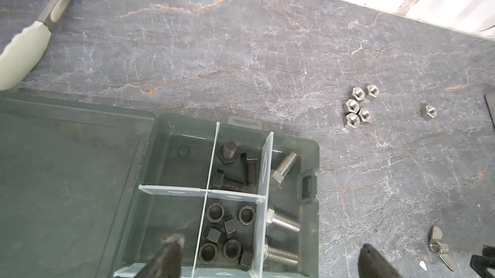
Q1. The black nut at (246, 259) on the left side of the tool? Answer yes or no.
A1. Yes.

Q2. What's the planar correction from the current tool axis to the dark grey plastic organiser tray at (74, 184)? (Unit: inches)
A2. You'd move 8.6 inches left and 3.0 inches down.

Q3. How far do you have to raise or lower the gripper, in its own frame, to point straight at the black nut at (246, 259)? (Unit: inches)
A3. It's 5.7 inches down in the gripper's frame.

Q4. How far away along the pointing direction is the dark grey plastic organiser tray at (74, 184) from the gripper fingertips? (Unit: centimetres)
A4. Approximately 13.4 centimetres.

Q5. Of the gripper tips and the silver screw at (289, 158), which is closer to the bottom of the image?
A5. The gripper tips are closer to the bottom edge than the silver screw at (289, 158).

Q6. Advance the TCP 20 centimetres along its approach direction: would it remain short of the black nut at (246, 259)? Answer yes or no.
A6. No.

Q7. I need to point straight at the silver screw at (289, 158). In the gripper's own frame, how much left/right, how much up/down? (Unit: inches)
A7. It's 1.2 inches right and 3.3 inches down.

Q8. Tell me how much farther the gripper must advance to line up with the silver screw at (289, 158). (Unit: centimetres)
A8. Close to 19.0 centimetres.

